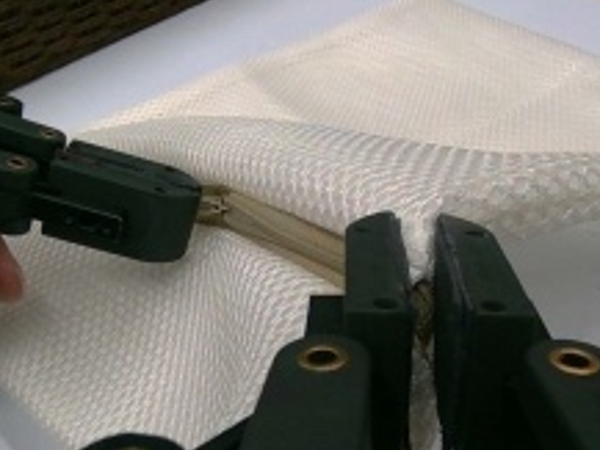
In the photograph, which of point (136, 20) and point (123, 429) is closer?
point (123, 429)

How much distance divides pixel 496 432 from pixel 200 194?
0.12m

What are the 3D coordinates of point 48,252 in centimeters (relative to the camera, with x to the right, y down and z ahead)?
(-9.7, 1.1, 24.4)

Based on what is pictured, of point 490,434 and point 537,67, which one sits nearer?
point 490,434

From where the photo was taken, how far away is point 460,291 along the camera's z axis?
8.2 cm

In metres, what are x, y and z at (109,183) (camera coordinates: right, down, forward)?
(-0.054, -0.012, 0.178)

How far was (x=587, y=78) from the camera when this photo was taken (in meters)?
0.33

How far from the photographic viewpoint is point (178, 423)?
0.623 feet

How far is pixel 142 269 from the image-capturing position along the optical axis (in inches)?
8.75

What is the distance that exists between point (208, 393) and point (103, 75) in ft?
0.94

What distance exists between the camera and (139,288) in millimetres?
220

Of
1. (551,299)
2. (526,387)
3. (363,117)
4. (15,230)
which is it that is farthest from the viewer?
(363,117)

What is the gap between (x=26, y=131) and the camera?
0.19m

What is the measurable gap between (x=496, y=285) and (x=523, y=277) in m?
0.16

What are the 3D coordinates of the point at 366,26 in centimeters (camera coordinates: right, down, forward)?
(4.7, -13.9, 42.0)

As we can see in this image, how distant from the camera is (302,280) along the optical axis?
161 millimetres

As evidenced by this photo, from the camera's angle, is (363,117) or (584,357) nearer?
(584,357)

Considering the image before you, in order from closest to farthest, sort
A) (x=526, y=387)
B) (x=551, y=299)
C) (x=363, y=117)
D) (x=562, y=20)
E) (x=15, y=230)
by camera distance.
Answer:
(x=526, y=387)
(x=15, y=230)
(x=551, y=299)
(x=363, y=117)
(x=562, y=20)

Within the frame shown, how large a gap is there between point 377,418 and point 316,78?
0.31 meters

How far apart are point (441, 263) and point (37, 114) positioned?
33.8cm

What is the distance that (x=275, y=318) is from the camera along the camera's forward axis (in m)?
0.16

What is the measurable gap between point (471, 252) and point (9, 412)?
0.18 m

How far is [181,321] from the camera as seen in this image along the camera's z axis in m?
0.20
